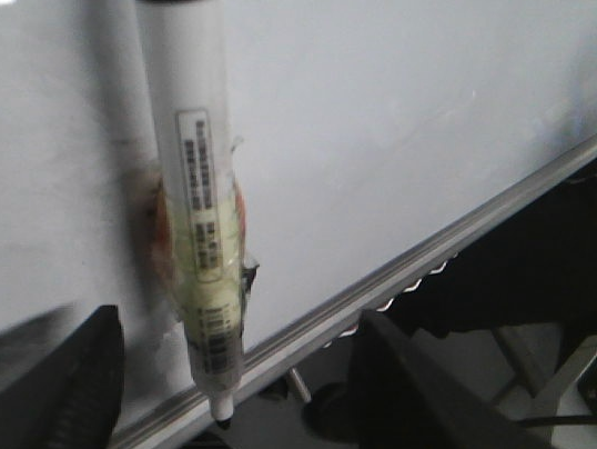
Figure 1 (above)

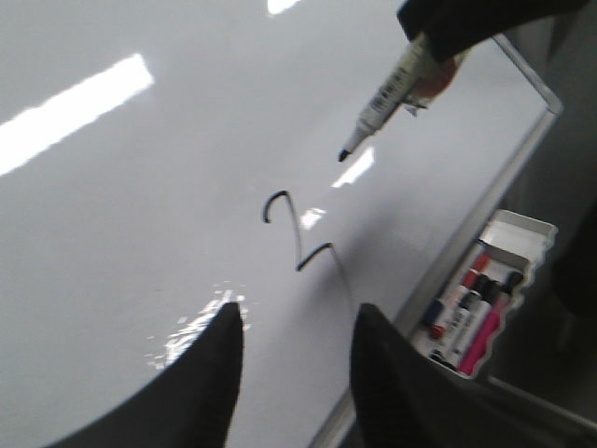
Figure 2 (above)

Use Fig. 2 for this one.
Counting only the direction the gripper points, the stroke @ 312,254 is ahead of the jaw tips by 22.4 cm.
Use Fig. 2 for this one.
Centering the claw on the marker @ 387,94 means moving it 4.6 cm right and 4.4 cm up.
